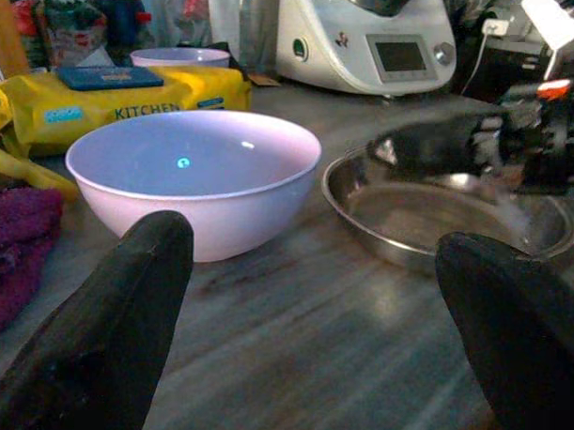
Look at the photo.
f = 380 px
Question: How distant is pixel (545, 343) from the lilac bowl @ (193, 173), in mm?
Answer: Best guess: 234 millimetres.

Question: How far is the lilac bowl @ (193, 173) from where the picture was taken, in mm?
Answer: 263 millimetres from the camera.

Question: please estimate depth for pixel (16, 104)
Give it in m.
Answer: The depth is 0.296 metres.

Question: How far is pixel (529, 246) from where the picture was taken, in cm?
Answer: 23.3 centimetres.

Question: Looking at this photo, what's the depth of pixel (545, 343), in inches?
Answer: Close to 2.4 inches.

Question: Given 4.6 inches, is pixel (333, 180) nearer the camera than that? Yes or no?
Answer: No.

